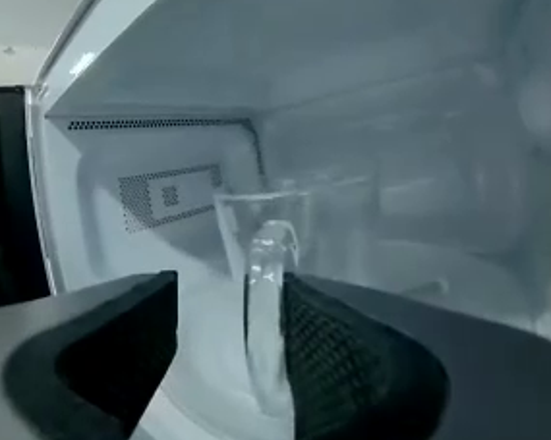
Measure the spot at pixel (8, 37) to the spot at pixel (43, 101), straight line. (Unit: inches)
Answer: 107.3 inches
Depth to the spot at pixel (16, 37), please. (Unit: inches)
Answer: 59.6 inches
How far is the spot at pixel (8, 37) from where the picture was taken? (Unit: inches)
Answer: 57.8 inches
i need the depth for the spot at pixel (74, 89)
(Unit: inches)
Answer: 5.3 inches
